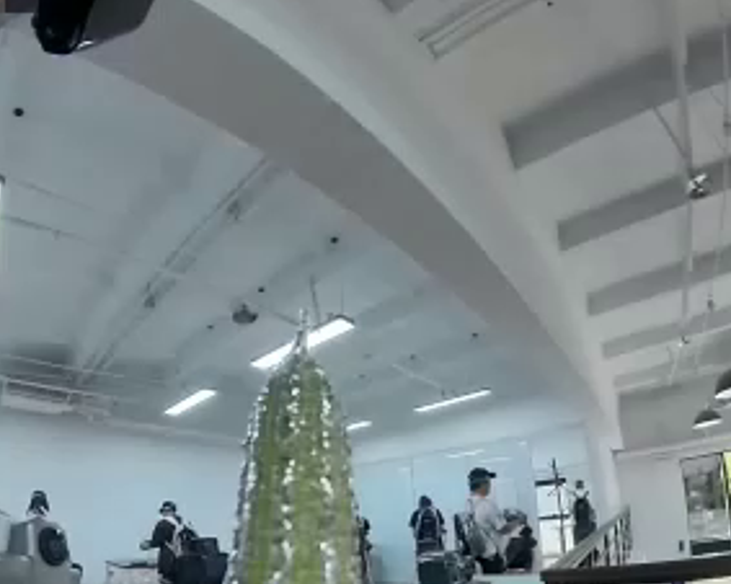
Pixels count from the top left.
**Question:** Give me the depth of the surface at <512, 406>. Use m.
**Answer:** 6.136 metres.

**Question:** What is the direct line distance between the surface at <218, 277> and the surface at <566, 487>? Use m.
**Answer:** 5.689 metres.

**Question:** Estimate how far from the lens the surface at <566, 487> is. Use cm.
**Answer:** 525.5 centimetres.

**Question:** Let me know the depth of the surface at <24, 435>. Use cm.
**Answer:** 378.1 centimetres.

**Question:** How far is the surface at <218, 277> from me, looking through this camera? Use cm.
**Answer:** 370.5 centimetres.

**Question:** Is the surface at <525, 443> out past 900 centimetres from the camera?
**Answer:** Nope.

